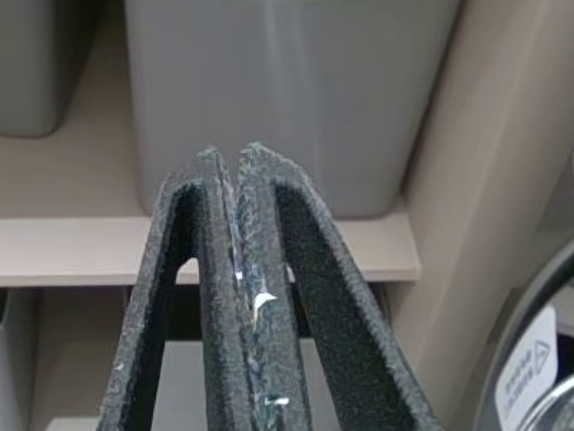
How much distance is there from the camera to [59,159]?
88.6cm

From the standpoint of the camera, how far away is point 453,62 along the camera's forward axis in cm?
73.9

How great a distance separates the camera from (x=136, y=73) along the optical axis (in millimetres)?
712

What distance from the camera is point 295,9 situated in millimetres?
670

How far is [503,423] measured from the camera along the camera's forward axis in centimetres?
63.8

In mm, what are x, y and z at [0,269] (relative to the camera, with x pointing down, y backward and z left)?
(47, -787, 252)

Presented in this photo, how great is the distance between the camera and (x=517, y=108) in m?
0.640

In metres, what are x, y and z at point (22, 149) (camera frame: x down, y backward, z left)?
(-0.065, -0.889, 0.264)

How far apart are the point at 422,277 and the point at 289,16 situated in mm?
283

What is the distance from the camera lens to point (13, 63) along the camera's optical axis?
82.1 cm

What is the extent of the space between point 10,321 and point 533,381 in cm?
51.5

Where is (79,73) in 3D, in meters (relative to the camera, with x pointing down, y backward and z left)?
(-0.151, -0.962, 0.223)

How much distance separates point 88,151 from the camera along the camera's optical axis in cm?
89.7

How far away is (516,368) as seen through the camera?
2.054ft
